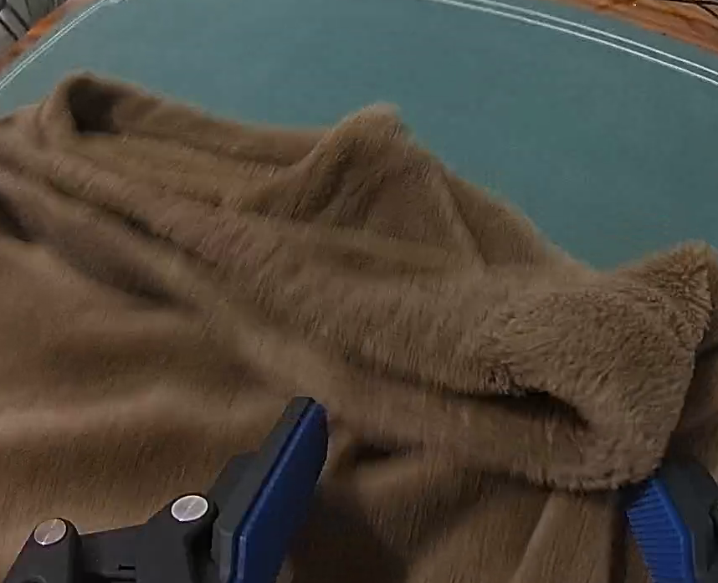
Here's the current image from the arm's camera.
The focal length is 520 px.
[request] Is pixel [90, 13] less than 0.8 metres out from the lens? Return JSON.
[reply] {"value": true}
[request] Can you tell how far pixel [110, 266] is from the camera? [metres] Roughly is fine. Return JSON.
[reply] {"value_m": 0.19}
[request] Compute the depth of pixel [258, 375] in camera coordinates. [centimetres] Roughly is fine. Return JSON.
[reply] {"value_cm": 17}
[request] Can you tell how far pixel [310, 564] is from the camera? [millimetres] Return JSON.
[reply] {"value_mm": 130}
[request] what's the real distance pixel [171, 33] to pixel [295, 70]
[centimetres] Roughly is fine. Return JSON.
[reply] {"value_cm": 16}
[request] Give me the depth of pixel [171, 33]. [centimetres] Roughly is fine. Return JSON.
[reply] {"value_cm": 39}
